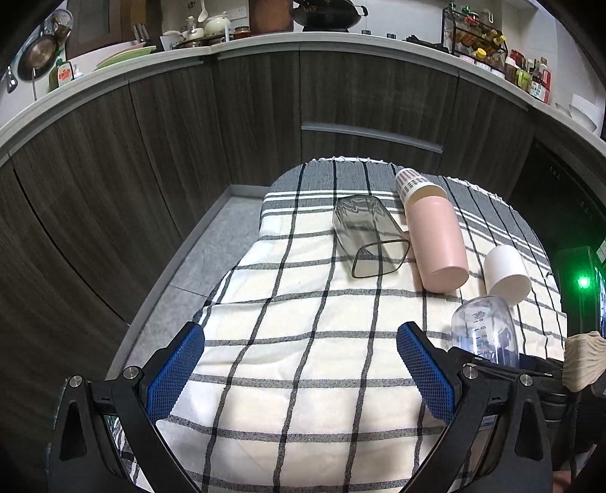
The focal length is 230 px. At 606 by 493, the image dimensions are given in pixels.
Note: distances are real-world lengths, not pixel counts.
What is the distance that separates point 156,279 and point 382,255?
783 mm

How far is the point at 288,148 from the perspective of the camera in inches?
36.84

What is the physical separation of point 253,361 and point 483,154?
1.078m

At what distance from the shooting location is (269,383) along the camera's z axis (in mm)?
186

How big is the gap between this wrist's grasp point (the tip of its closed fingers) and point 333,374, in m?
0.098

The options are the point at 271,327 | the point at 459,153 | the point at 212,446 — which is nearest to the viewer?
the point at 212,446

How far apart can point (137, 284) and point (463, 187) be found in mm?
976

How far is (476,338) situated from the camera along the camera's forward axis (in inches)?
6.06

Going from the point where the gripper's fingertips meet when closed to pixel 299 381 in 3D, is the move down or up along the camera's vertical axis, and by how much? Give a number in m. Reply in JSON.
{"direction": "down", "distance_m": 0.075}

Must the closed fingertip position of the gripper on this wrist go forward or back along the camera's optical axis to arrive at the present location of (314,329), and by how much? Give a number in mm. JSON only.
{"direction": "forward", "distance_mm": 92}

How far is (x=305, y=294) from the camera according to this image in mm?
251

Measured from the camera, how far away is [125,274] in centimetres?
57.6

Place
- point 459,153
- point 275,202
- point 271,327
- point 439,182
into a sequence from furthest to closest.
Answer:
point 459,153
point 439,182
point 275,202
point 271,327

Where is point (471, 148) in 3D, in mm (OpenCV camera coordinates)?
(702, -450, 683)

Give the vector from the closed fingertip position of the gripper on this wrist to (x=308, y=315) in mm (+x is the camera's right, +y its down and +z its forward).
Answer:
(9, 24, 103)

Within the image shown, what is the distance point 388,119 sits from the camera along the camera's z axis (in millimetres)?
731

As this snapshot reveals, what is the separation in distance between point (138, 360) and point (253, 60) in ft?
3.922

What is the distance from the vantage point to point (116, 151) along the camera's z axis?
44.0cm

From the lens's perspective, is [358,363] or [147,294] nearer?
[358,363]

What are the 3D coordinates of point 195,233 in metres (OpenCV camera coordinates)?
(-0.458, -0.109, 0.941)

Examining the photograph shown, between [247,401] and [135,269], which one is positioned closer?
[247,401]

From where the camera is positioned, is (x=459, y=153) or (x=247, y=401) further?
(x=459, y=153)

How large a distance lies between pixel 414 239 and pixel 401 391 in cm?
17.7

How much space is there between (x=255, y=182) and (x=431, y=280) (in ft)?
3.430

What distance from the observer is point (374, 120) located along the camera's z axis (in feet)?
2.467

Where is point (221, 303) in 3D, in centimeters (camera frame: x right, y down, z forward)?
(-8.7, 5.0, 24.3)

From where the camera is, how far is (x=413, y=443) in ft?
0.452
